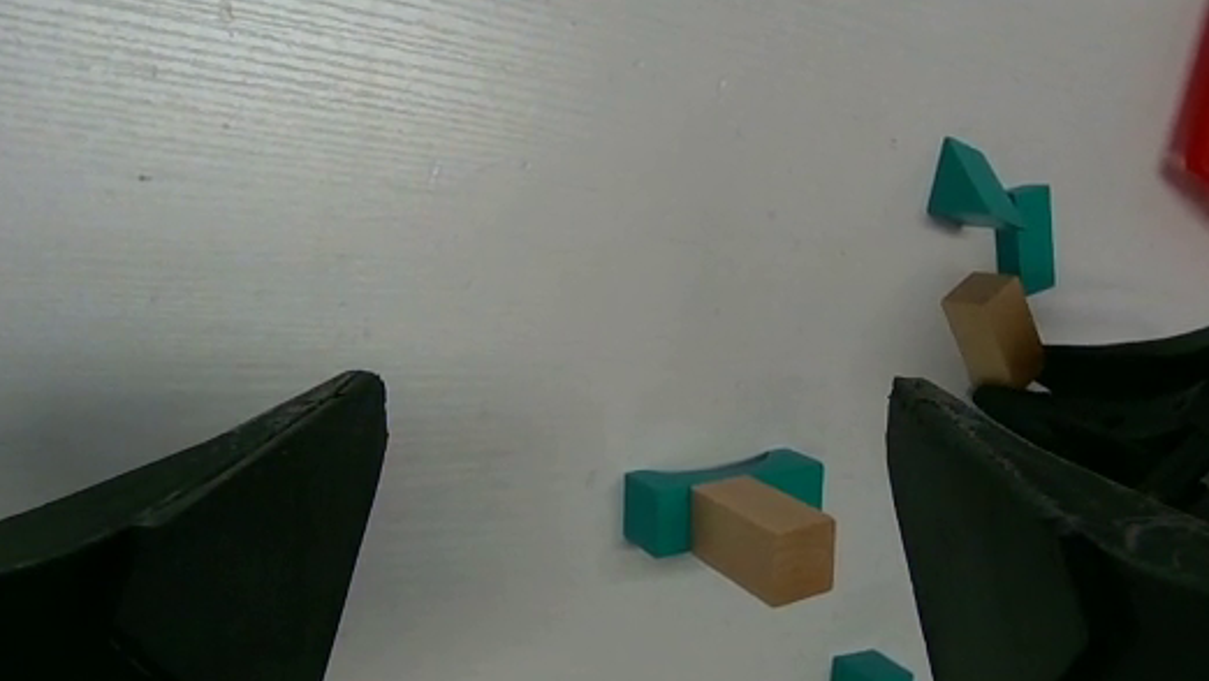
Q: Suppose a toy car drives from the tan-brown block at pixel (992,320) straight to the photo's left side. Does it have to cross the middle of the photo?
A: Yes
Q: Would it be wrong to say the tan-brown block at pixel (992,320) is in the right half of the picture?
A: No
